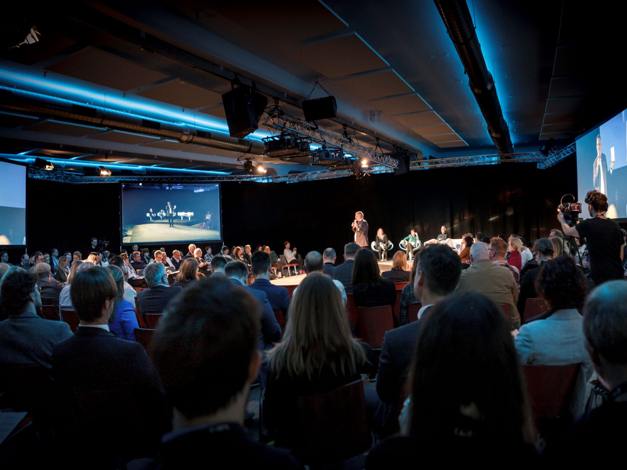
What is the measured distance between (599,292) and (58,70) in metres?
6.94

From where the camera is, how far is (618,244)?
3469 mm

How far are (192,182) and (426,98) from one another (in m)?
9.67

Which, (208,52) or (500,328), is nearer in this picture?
(500,328)

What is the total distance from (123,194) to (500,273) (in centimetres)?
1364

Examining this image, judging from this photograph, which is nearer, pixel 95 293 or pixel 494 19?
pixel 95 293

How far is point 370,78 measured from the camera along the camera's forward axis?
6.67 meters

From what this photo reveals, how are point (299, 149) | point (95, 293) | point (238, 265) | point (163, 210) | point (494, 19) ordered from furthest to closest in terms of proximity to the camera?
1. point (163, 210)
2. point (299, 149)
3. point (494, 19)
4. point (238, 265)
5. point (95, 293)

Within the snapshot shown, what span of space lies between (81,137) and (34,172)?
3.53 metres

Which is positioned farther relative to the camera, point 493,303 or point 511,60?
point 511,60

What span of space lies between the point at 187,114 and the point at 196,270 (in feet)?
18.3

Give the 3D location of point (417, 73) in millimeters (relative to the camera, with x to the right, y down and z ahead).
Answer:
(1740, -2692, 6772)

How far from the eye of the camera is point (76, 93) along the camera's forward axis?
287 inches

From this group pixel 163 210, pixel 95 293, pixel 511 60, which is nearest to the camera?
pixel 95 293

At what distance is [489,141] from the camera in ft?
41.7

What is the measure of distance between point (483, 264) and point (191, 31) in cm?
453

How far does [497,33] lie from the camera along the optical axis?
5.61 meters

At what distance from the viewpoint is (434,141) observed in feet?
40.1

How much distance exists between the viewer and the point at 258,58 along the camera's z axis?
6400mm

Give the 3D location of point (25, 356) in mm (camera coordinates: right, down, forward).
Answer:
(-1540, 651, 2284)

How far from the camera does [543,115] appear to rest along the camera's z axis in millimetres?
9422

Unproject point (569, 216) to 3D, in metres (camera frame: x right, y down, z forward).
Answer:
(2.43, -0.17, 3.79)

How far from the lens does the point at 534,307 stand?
3.42 m
